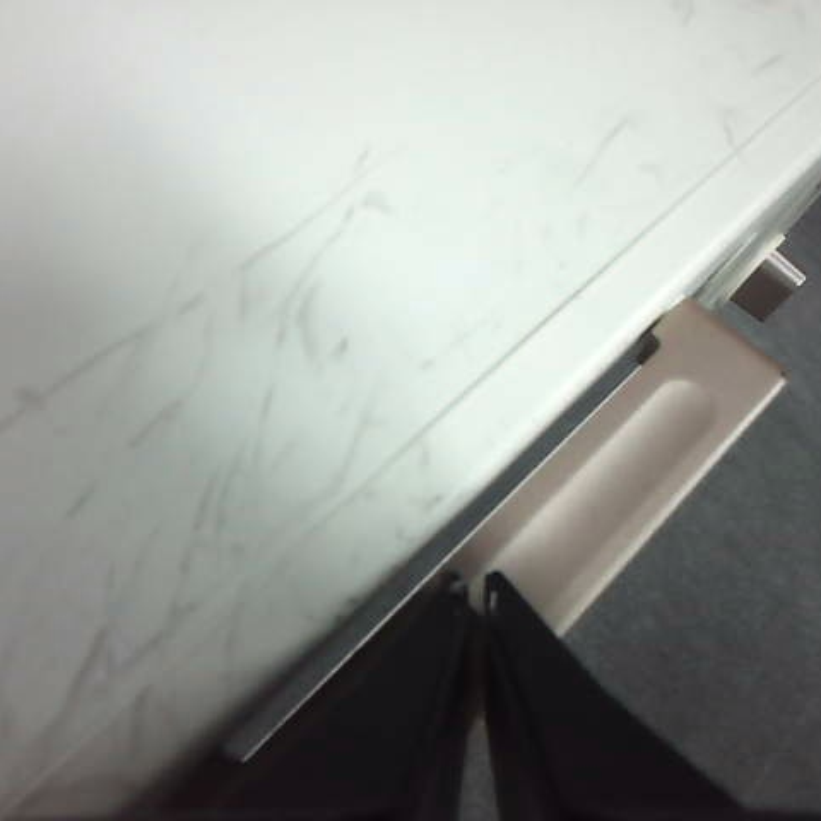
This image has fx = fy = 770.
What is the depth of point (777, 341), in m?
0.39
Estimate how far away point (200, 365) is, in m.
0.12
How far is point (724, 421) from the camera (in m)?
0.15
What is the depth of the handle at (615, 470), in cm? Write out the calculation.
Physical size ≈ 2.2 cm
Edges: (575, 435), (667, 516)
Size in the image = √((667 − 575)² + (516 − 435)²) = 123 px
Distance from the camera = focal length × physical size / size in the image = 770 × 2.2 / 123 = 13.8 cm
